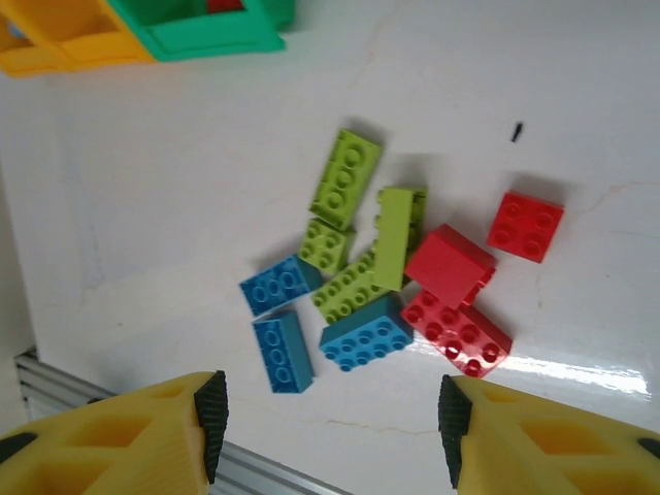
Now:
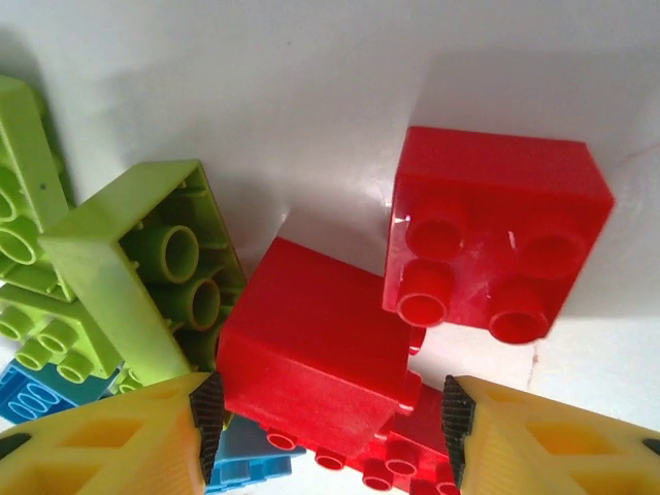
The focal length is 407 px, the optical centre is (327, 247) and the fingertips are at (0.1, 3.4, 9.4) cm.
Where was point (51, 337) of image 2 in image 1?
[323, 243]
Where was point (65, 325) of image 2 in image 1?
[335, 238]
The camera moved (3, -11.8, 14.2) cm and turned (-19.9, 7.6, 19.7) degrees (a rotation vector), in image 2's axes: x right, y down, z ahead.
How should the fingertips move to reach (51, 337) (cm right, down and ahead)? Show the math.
Same point in image 1: (323, 243)
Lens distortion: small
Corrected for the turn = (323, 243) rotated by (19.9, -7.6, -19.7) degrees = (240, 109)
Shift in y = 109 - 337 = -228 px
Pixels from centre = 109 - 247 = -138 px
Depth = (focal length * move down - pixels from centre * move ahead) / shift = (407 * (-11.8) - (-138) * 14.2) / (-228) = (-4802.6 - (-1959.6)) / (-228) = -2843 / (-228) = 12.5 cm
Right of the camera = (x - centre x) * depth / focal length = (51 - 327) * 12.5 / 407 = -8.5 cm
Down from the camera = (y - centre y) * depth / focal length = (337 - 247) * 12.5 / 407 = 2.8 cm
From the fingertips = (right, down, depth) - fingertips = (-8.5, 2.8, 12.5) - (0.1, 3.4, 9.4) = (-8.6, -0.6, 3.1) cm
Would the fingertips close on that exact spot? no
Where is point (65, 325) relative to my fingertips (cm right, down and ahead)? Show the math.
Same point in image 1: (335, 238)
Lens distortion: small
Corrected for the turn = (335, 238) rotated by (19.9, -7.6, -19.7) degrees = (251, 99)
Shift in y = 99 - 325 = -226 px
Pixels from centre = 99 - 247 = -148 px
Depth = (focal length * move down - pixels from centre * move ahead) / shift = (407 * (-11.8) - (-148) * 14.2) / (-226) = (-4802.6 - (-2101.6)) / (-226) = -2701 / (-226) = 12.0 cm
Right of the camera = (x - centre x) * depth / focal length = (65 - 327) * 12.0 / 407 = -7.7 cm
Down from the camera = (y - centre y) * depth / focal length = (325 - 247) * 12.0 / 407 = 2.3 cm
From the fingertips = (right, down, depth) - fingertips = (-7.7, 2.3, 12.0) - (0.1, 3.4, 9.4) = (-7.8, -1.1, 2.6) cm
Would the fingertips close on that exact spot? no
